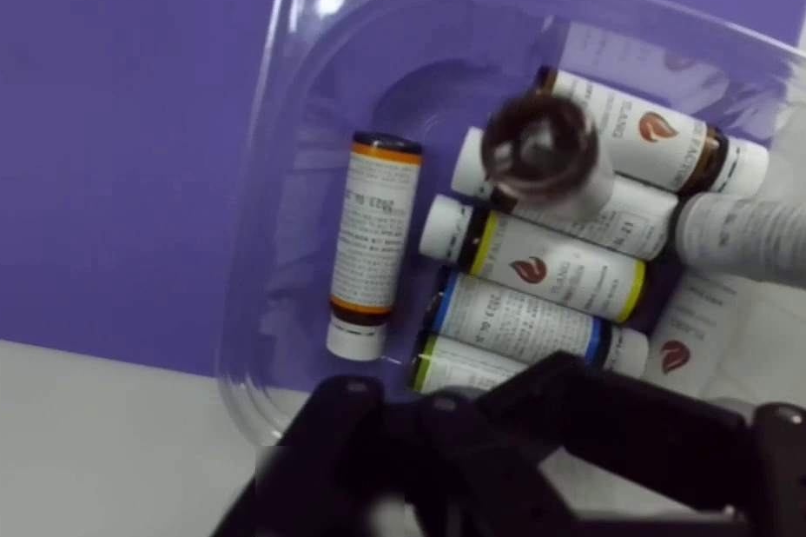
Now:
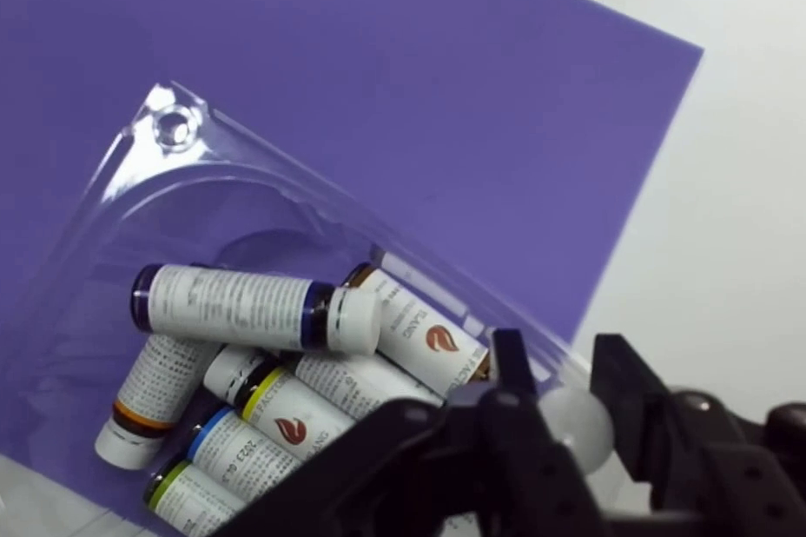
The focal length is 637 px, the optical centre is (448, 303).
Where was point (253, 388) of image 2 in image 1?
[476, 241]
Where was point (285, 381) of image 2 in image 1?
[506, 222]
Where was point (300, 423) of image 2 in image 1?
[537, 260]
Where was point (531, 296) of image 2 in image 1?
[716, 56]
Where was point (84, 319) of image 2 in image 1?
[255, 234]
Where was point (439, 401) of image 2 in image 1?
[669, 193]
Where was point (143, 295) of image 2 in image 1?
[344, 180]
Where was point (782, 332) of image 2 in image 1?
out of view
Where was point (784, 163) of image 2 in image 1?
out of view
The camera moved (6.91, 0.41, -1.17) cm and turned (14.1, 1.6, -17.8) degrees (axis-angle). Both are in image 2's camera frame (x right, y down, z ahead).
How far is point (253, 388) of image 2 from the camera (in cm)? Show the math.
Same point in image 1: (476, 241)
Lens distortion: small
Corrected for the turn = (476, 241) rotated by (-14.1, -1.6, 17.8) degrees = (452, 405)
Shift in x = 452 - 253 = 199 px
Pixels from centre = 452 - 448 = 4 px
Depth = (focal length * move right - pixels from centre * move ahead) / shift = (637 * 6.91 - 4 * (-1.17)) / 199 = (4401.67 - (-4.68)) / 199 = 4406.35 / 199 = 22.1 cm
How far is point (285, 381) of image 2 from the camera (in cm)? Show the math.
Same point in image 1: (506, 222)
Lens distortion: small
Corrected for the turn = (506, 222) rotated by (-14.1, -1.6, 17.8) degrees = (486, 396)
Shift in x = 486 - 285 = 201 px
Pixels from centre = 486 - 448 = 38 px
Depth = (focal length * move right - pixels from centre * move ahead) / shift = (637 * 6.91 - 38 * (-1.17)) / 201 = (4401.67 - (-44.46)) / 201 = 4446.13 / 201 = 22.1 cm
